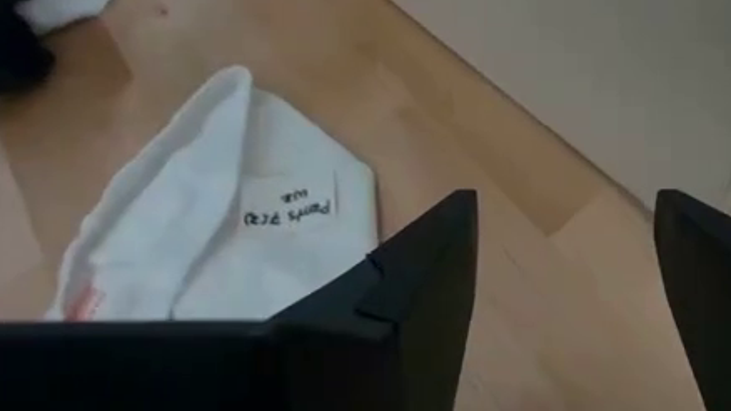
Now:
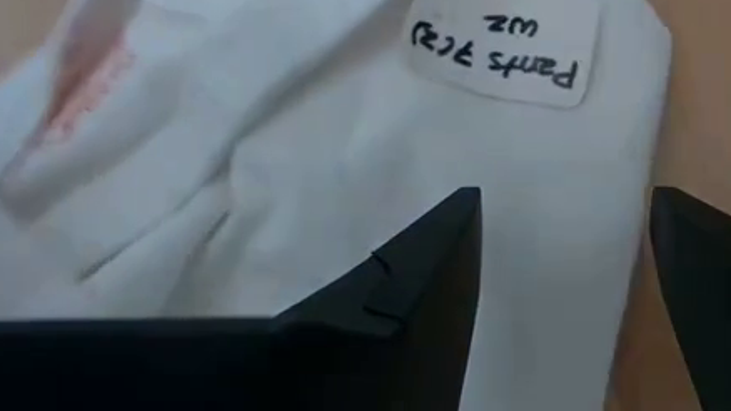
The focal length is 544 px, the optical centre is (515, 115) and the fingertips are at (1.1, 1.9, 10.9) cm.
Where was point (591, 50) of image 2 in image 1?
[334, 191]
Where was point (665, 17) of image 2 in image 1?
[365, 160]
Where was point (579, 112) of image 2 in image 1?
[337, 223]
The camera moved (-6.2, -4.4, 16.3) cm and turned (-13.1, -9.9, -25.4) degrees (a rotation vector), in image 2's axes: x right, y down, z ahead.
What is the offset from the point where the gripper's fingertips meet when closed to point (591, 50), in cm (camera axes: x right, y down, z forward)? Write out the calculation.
In image 1: (334, 191)
Lens distortion: small
With the camera's turn undone = (334, 191) rotated by (13.1, 9.9, 25.4) degrees = (442, 7)
Shift in x = 442 - 591 = -149 px
Pixels from centre = 442 - 515 = -73 px
Depth = (focal length * move right - pixels from centre * move ahead) / shift = (544 * (-6.2) - (-73) * 16.3) / (-149) = (-3372.8 - (-1189.9)) / (-149) = -2182.9 / (-149) = 14.7 cm
Right of the camera = (x - centre x) * depth / focal length = (591 - 515) * 14.7 / 544 = 2.1 cm
Down from the camera = (y - centre y) * depth / focal length = (50 - 115) * 14.7 / 544 = -1.8 cm
Offset = (right, down, depth) - fingertips = (2.1, -1.8, 14.7) - (1.1, 1.9, 10.9) = (1.0, -3.7, 3.8) cm
Between the fingers? no
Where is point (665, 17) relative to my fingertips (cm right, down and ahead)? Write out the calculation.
In image 1: (365, 160)
Lens distortion: small
With the camera's turn undone = (365, 160) rotated by (13.1, 9.9, 25.4) degrees = (480, -9)
Shift in x = 480 - 665 = -185 px
Pixels from centre = 480 - 515 = -35 px
Depth = (focal length * move right - pixels from centre * move ahead) / shift = (544 * (-6.2) - (-35) * 16.3) / (-185) = (-3372.8 - (-570.5)) / (-185) = -2802.3 / (-185) = 15.1 cm
Right of the camera = (x - centre x) * depth / focal length = (665 - 515) * 15.1 / 544 = 4.2 cm
Down from the camera = (y - centre y) * depth / focal length = (17 - 115) * 15.1 / 544 = -2.7 cm
Offset = (right, down, depth) - fingertips = (4.2, -2.7, 15.1) - (1.1, 1.9, 10.9) = (3.1, -4.6, 4.2) cm
Between the fingers? no
